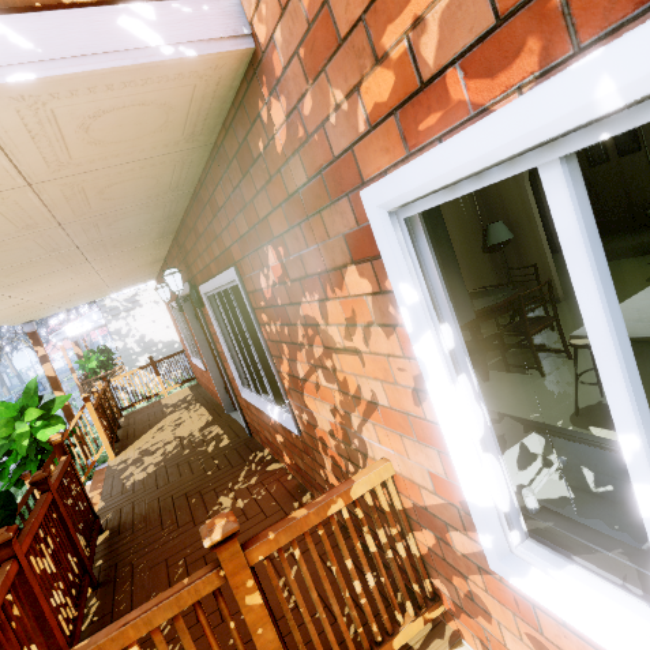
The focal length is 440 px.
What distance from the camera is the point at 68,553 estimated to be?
11.6ft

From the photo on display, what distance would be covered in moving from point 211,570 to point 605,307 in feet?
5.56

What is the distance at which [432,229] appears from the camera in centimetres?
173

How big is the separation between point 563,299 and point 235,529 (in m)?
6.53

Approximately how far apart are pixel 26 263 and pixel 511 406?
468cm

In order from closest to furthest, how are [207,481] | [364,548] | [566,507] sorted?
[566,507], [364,548], [207,481]

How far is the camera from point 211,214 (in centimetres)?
331

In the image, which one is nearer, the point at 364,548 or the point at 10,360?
the point at 364,548

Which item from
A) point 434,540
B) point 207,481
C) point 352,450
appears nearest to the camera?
point 434,540

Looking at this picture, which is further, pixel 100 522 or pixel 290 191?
pixel 100 522

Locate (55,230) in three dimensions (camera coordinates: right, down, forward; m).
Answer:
(-2.01, -0.71, 3.22)

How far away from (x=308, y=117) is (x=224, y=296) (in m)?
3.52

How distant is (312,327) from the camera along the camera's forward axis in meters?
2.32

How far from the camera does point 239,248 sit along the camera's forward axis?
3.00 m

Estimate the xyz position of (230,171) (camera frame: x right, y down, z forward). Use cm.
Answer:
(-55, -91, 251)

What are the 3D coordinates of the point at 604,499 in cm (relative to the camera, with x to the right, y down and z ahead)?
(109, 68, 174)

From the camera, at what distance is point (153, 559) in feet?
12.7

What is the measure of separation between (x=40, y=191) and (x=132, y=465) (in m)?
5.28

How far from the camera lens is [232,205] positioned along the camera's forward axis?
275cm

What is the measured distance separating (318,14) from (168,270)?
4410mm

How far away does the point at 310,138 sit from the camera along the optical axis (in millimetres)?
1579

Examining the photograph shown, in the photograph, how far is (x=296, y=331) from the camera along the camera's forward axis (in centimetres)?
260

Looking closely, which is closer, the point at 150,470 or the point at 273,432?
the point at 273,432
